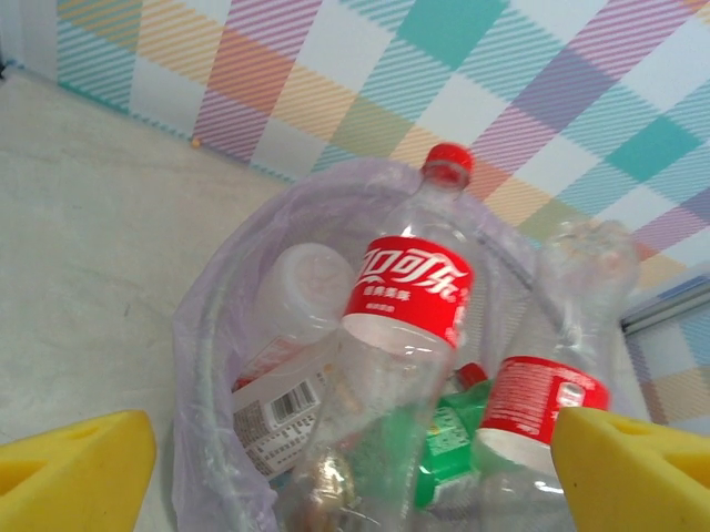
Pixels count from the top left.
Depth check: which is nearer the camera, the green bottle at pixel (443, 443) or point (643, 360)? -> The closer one is the green bottle at pixel (443, 443).
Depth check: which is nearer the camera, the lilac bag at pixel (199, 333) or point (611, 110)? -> The closer one is the lilac bag at pixel (199, 333).
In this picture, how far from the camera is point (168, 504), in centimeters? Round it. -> It's roughly 38 cm from the lens.
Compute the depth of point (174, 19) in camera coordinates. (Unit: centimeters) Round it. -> Point (174, 19) sits about 49 cm away.
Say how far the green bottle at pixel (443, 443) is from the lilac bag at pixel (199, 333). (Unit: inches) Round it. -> About 6 in.
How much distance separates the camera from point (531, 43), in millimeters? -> 491 mm.
